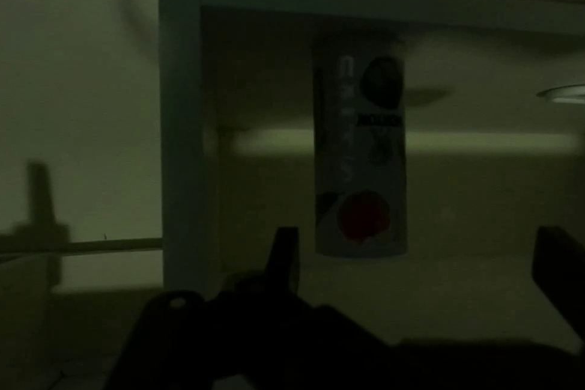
How wide is the patterned canister where the fingers would close on it (metres)? Tell me briefly.
0.038m wide.
What's the depth to the patterned canister (metres)? Answer in a sentence.
I'd estimate 0.176m.
The patterned canister: how long (metres)? Tell me briefly.
0.089m, roughly.
